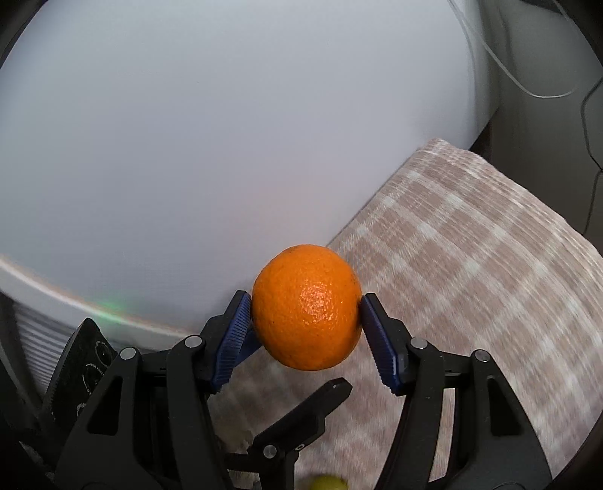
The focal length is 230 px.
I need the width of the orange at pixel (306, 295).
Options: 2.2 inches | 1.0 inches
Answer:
2.2 inches
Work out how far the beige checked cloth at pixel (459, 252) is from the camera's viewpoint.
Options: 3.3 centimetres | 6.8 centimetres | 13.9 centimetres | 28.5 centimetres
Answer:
13.9 centimetres
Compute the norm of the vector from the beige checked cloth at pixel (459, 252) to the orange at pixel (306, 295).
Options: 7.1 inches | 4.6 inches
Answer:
4.6 inches
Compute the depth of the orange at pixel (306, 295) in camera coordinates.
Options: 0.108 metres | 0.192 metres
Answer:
0.108 metres
